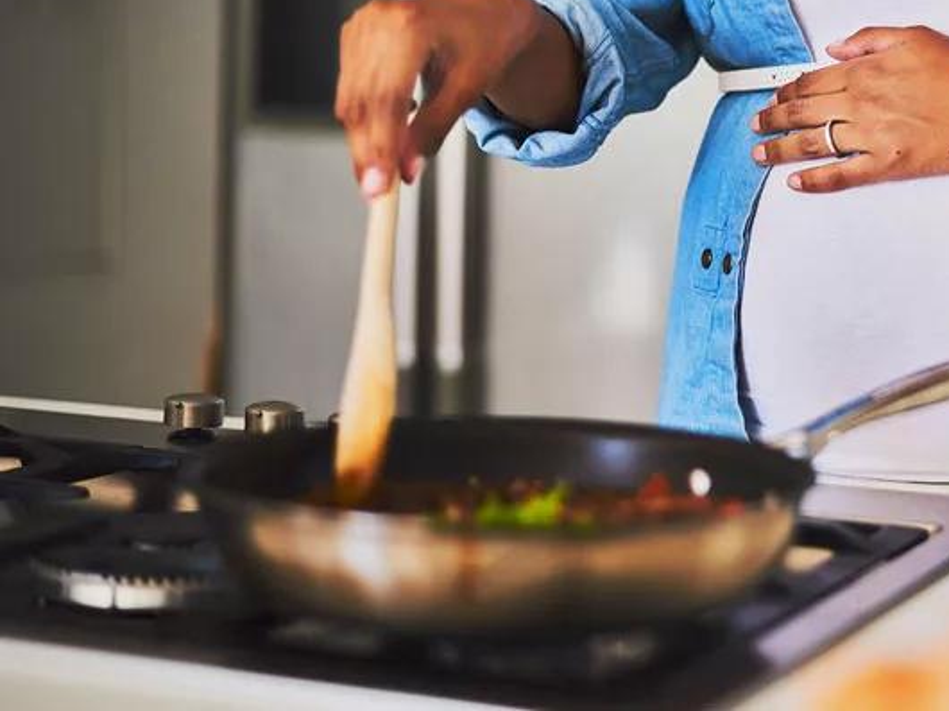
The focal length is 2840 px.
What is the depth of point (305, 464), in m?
1.384
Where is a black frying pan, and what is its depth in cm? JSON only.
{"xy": [512, 556], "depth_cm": 116.3}
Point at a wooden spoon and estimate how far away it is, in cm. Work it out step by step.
Pixel: (371, 362)
Opposite edges: (357, 502), (393, 187)
Apparent span = √((393 − 357)² + (502 − 187)²) = 317 px
Real span ≈ 15.2 cm
Distance from the camera = focal length × real span / apparent span = 2840 × 15.2 / 317 = 136.2 cm
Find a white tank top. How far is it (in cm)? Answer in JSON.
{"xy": [876, 235], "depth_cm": 202.8}
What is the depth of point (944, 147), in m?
1.990
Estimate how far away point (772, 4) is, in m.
2.111
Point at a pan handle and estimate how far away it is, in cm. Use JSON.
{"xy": [928, 393], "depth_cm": 143.0}
